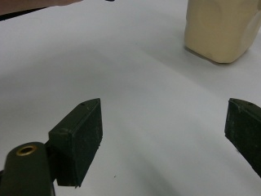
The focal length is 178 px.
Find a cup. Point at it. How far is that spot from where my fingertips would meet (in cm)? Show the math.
Where the fingertips would meet: pixel (163, 108), depth ≈ 11.2 cm
Cup: pixel (223, 28), depth ≈ 20.2 cm
Forward = object depth − fingertip depth = 20.2 − 11.2 = 9.0 cm
Right of the fingertips ≈ 7.6 cm
Down from the fingertips ≈ -8.6 cm
Total distance = √(forward² + right² + down²) = √(9.0² + 7.6² + (-8.6)²) = 14.6 cm
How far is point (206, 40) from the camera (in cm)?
22.8
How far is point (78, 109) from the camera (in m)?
0.083
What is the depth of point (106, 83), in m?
0.225
